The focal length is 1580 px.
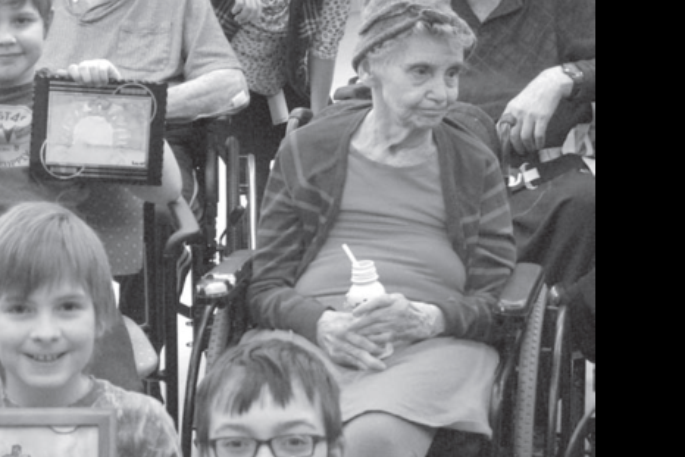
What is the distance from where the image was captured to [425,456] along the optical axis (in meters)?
2.15

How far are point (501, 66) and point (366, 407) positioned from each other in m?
0.51

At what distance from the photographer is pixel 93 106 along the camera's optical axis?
2291mm

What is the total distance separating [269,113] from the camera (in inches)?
92.3

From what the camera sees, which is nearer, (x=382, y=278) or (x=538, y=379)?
(x=382, y=278)

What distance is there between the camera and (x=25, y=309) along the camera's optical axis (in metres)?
1.90

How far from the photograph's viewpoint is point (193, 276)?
2.49 metres

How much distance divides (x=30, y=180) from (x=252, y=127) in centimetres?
34

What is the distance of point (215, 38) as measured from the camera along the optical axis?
2.37 meters

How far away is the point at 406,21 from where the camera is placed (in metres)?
2.07

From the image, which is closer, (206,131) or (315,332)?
(315,332)

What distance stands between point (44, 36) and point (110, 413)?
76 cm

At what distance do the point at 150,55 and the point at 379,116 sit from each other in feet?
1.59

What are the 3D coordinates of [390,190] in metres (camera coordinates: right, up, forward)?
(0.06, 0.05, 2.09)

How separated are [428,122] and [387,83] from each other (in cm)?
7

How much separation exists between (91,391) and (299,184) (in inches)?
15.9

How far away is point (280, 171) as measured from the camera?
6.99 feet

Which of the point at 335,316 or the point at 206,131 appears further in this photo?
the point at 206,131

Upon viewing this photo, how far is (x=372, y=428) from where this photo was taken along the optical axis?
1.98 meters

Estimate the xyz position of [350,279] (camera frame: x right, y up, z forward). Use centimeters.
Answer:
(1, -7, 204)

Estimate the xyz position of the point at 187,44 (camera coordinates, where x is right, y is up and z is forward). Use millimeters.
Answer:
(-234, 278, 2390)
